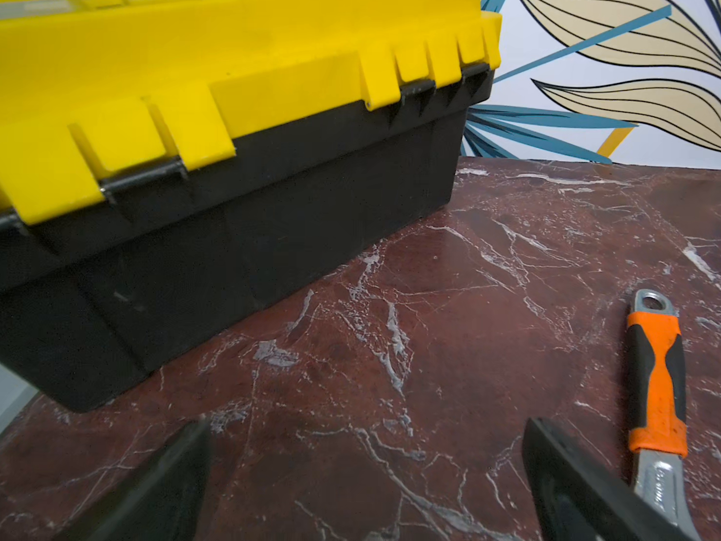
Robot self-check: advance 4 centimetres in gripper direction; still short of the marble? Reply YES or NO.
YES
